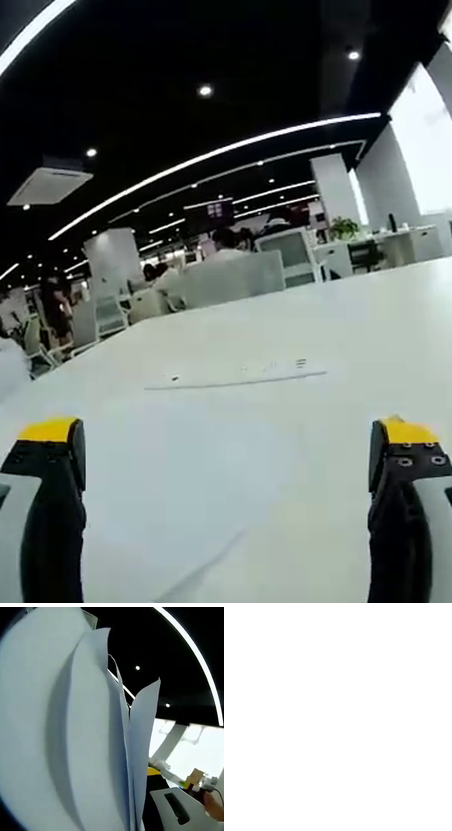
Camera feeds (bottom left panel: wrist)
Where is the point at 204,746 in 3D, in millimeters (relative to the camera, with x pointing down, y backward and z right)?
(774, -1718, 2460)

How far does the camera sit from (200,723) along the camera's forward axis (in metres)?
2.22

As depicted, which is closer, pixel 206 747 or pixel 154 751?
pixel 206 747

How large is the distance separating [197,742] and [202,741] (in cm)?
17.4

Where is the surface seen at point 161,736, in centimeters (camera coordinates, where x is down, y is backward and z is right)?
(68.4, -349.1, 194.1)

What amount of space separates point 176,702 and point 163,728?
4.502 feet

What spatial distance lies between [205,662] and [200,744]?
2230 mm

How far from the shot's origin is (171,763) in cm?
231.7

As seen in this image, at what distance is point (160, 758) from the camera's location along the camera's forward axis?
278.0cm

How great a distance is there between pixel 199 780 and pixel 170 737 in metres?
2.37

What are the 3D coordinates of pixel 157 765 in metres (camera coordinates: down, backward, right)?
(1.269, -2.211, 1.150)

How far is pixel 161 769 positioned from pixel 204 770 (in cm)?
119.5

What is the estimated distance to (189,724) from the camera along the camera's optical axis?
8.672 feet

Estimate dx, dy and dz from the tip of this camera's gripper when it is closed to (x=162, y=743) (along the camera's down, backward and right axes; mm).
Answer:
(875, -3042, 1794)

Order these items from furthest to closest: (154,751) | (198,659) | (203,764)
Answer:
(154,751) → (203,764) → (198,659)

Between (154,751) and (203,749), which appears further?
(154,751)

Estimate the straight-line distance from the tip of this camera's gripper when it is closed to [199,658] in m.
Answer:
1.90

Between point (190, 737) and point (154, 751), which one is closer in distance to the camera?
point (190, 737)

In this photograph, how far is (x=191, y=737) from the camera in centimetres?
226.5

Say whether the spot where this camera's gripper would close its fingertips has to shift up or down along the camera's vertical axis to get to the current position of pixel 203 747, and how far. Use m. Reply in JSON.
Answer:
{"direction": "down", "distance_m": 0.747}

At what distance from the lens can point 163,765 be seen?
2.07 m

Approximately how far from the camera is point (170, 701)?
291.8cm

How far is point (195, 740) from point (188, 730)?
0.53 metres

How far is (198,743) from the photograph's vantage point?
1.93m

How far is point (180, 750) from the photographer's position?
2360 millimetres

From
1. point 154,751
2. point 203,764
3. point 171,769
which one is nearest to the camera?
point 203,764
